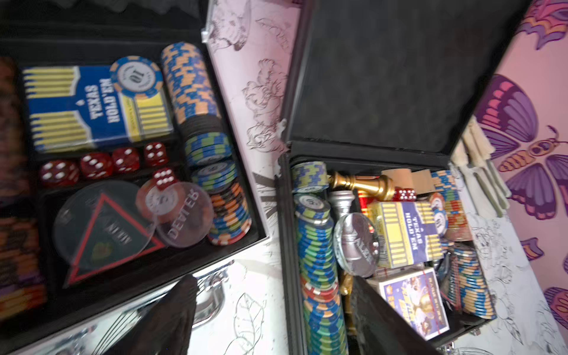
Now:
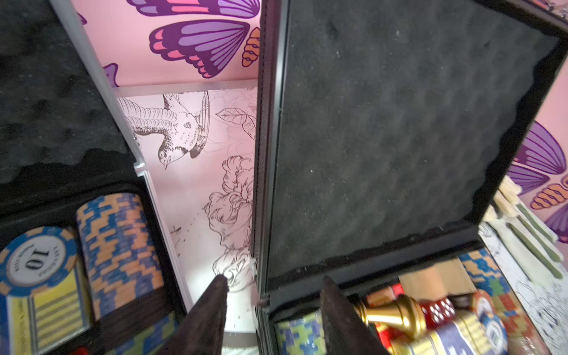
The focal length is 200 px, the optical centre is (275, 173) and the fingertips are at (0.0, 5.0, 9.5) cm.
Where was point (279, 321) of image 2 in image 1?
[295, 164]
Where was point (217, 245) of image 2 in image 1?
[251, 118]
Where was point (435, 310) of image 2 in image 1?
[402, 193]
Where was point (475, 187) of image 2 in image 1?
[451, 124]
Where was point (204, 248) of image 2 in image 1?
[242, 117]
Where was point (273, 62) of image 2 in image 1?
out of view
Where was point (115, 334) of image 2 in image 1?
[198, 128]
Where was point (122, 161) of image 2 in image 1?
[194, 24]
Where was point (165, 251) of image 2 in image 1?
[221, 97]
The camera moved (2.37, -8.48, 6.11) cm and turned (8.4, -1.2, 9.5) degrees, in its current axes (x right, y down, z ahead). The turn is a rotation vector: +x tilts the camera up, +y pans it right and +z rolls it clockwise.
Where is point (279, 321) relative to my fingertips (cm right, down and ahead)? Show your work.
Match in image 1: (295, 164)
Lens distortion: small
Corrected for the turn = (295, 164) rotated by (-8.4, 1.2, -9.5) degrees = (300, 190)
Parallax in y = 190 − 321 = -131 px
Pixels from centre = 190 − 173 = 17 px
Depth = (focal length × move down − pixels from centre × move ahead) ÷ parallax = (200 × (-8.48) − 17 × 6.11) ÷ (-131) = (-1696 − 103.87) ÷ (-131) = -1799.87 ÷ (-131) = 13.7 cm
Right of the camera ≈ 0.3 cm
Down from the camera ≈ 9.5 cm
Offset = (right, down, depth) − fingertips = (0.3, 9.5, 13.7) − (0.0, 5.0, 9.5) = (0.3, 4.5, 4.2) cm
Would closing now pinch that exact spot? no
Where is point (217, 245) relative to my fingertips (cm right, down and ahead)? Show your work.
Match in image 1: (251, 118)
Lens distortion: small, but non-square pixels can throw off triangulation
Estimated depth ≈ 18.7 cm
Right of the camera ≈ -5.4 cm
Down from the camera ≈ 6.2 cm
Offset = (right, down, depth) − fingertips = (-5.4, 6.2, 18.7) − (0.0, 5.0, 9.5) = (-5.4, 1.2, 9.2) cm
Would closing now pinch that exact spot? no
